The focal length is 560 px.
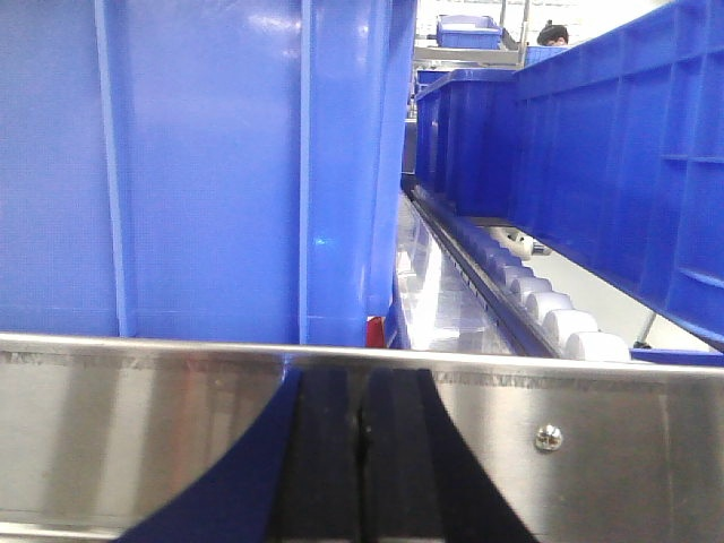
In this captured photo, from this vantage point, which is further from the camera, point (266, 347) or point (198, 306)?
point (198, 306)

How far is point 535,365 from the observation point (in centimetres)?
19.5

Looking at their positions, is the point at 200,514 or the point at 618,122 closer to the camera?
the point at 200,514

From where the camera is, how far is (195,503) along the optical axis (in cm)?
6.9

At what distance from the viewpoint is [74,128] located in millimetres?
206

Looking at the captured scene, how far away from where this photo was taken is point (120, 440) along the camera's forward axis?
211 mm

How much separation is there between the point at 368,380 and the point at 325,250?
12.7 cm

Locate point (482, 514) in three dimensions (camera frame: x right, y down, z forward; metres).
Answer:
(0.016, 0.033, 0.069)

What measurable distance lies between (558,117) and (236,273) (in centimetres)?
36.5

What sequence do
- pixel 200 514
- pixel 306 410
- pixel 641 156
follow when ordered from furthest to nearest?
pixel 641 156 > pixel 306 410 > pixel 200 514

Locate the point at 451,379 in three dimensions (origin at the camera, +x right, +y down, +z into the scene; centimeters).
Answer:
(3.8, 4.9, 20.7)

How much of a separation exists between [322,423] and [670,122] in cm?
28.5

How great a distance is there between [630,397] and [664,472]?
34 mm

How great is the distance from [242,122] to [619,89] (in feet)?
0.90

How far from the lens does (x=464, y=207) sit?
0.68 m

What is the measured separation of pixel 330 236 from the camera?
22.4cm

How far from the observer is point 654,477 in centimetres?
20.6

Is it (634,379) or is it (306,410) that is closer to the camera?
(306,410)

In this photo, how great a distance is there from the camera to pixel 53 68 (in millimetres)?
200

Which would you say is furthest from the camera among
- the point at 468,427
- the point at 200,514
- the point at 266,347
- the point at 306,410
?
the point at 468,427

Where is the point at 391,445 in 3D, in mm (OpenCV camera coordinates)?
(6, 29, 83)

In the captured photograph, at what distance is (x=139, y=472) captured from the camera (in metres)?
0.21

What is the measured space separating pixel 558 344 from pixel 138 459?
231 millimetres
